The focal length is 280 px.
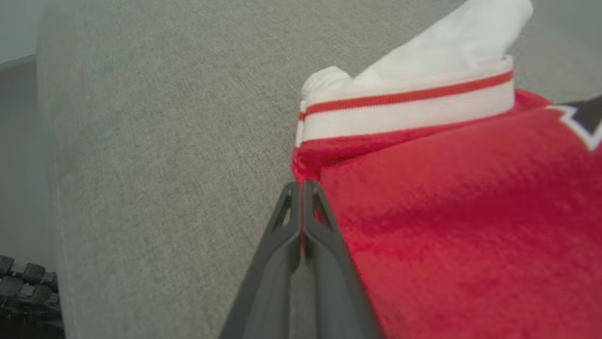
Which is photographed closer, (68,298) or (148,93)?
(68,298)

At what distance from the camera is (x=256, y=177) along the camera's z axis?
13.9 cm

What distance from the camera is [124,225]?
5.11 inches

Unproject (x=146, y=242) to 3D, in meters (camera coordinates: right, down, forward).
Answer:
(-0.071, 0.034, 0.125)

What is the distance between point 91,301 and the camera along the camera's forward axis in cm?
11.2

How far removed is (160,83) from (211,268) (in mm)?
134

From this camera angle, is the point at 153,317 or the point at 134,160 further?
the point at 134,160

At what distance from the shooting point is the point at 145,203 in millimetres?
136

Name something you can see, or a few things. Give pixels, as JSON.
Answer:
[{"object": "red hem", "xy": [307, 175]}, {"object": "white sleeve", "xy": [439, 49]}]

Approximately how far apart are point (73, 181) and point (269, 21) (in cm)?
18.4

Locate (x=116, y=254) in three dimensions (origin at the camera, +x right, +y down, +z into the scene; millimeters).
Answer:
(-83, 38, 122)

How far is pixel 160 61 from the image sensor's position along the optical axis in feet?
0.656

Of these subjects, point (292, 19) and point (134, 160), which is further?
point (292, 19)

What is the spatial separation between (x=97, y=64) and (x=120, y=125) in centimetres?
7.9

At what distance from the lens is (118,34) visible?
8.89 inches

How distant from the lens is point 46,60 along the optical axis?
0.705 ft

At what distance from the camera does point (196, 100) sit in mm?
174

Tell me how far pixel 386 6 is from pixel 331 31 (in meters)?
0.074
